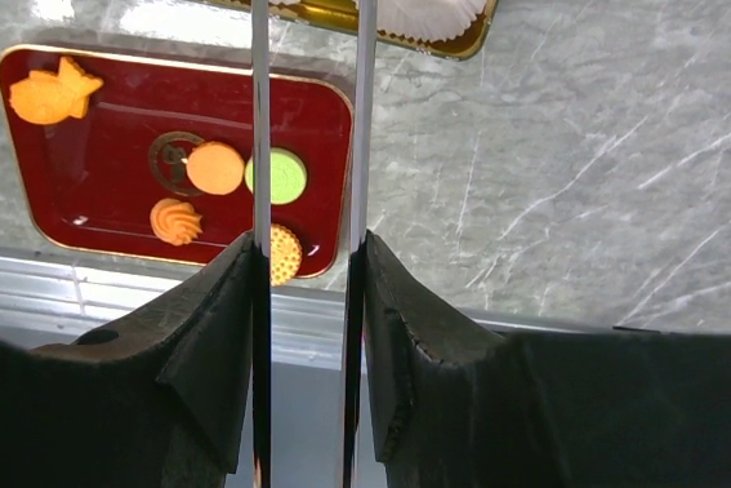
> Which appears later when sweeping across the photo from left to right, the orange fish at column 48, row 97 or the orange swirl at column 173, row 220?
the orange swirl
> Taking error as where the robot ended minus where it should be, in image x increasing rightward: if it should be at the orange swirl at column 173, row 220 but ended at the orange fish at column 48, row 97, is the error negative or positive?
negative
